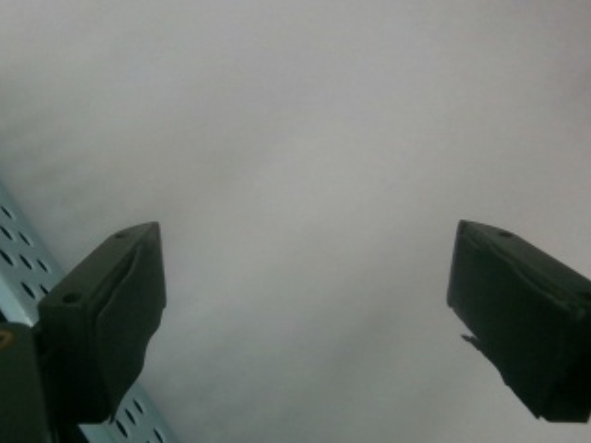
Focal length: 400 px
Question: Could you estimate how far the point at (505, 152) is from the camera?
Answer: 0.247 m

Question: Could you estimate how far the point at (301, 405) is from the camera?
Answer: 0.201 m

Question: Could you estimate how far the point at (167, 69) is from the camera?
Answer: 0.220 m

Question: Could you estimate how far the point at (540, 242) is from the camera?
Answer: 0.240 m

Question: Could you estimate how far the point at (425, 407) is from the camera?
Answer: 0.212 m

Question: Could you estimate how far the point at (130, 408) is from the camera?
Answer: 0.156 m

